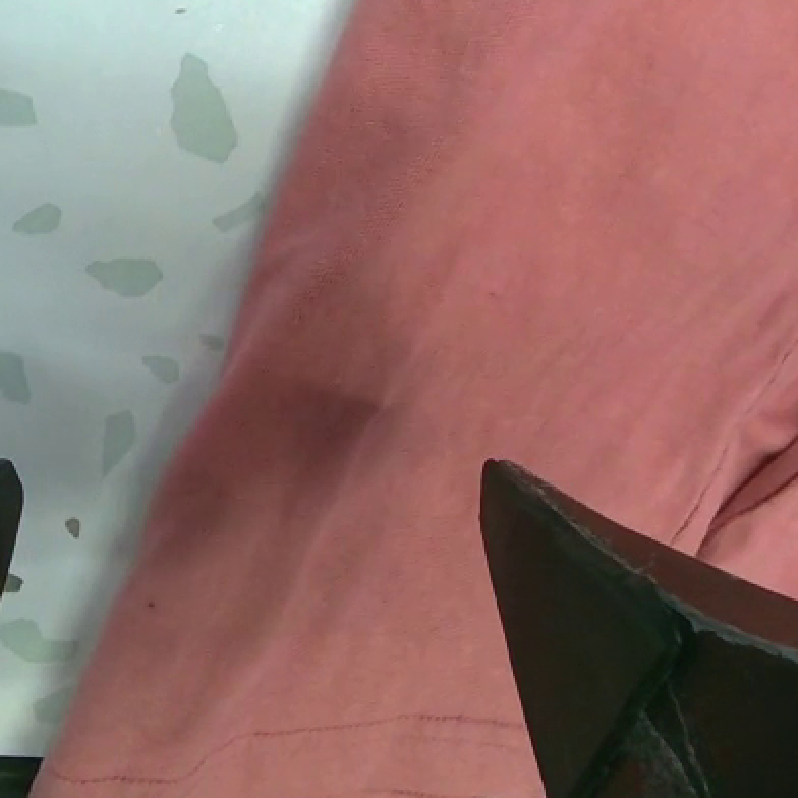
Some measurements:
Question: Sideways adjustment for the cloth at pixel (595, 237)? Answer in m.
Answer: 0.075 metres right

Question: Approach-axis distance from fingertips to the cloth at pixel (595, 237), please. Answer in m.
Answer: Around 0.052 metres

